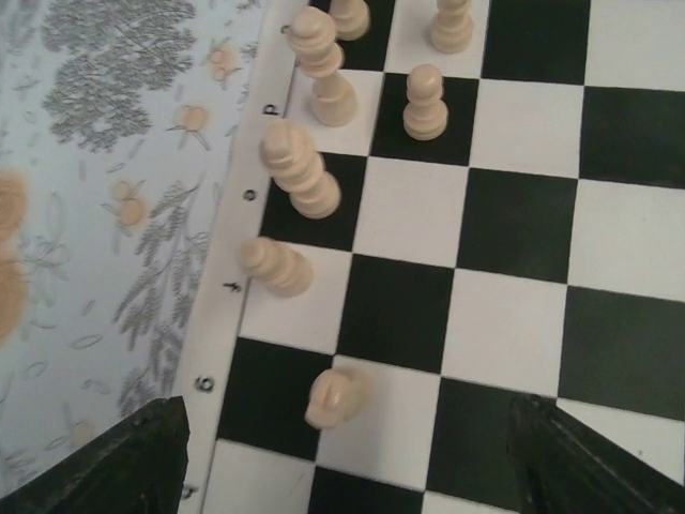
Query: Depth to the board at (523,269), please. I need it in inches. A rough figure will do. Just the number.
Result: 6
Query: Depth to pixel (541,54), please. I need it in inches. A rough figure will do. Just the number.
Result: 7
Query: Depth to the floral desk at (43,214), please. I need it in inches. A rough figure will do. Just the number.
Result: 8
